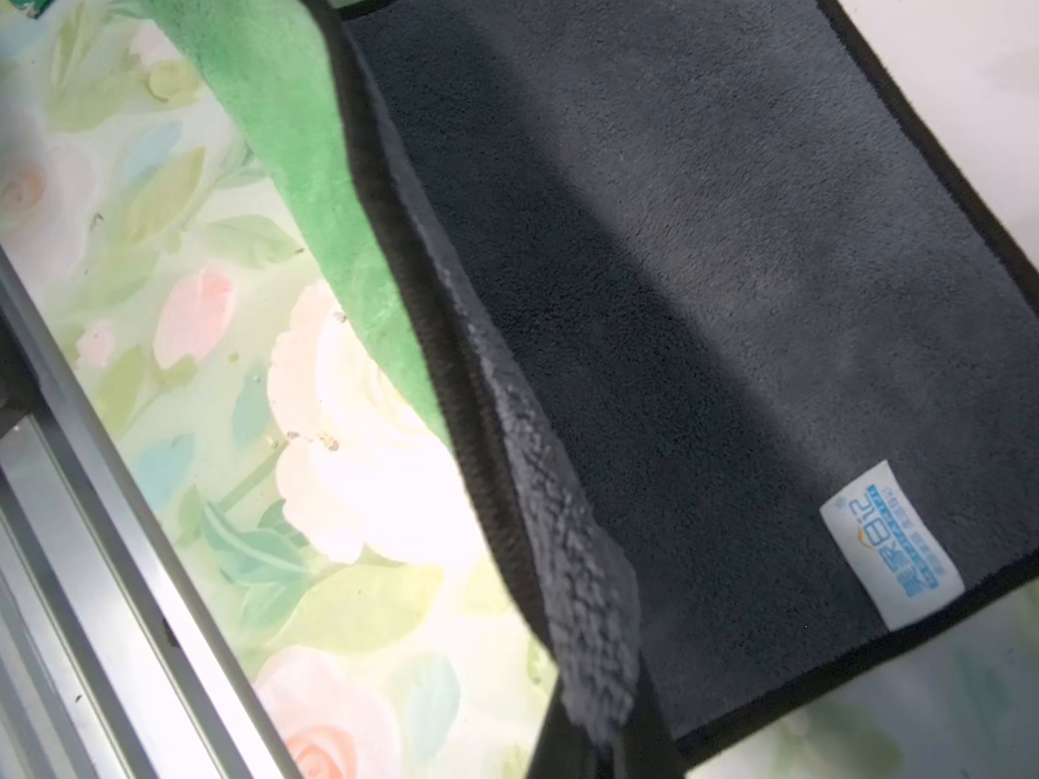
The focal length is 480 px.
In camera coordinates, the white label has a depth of 15.4 cm.
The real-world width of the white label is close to 2.6 cm.
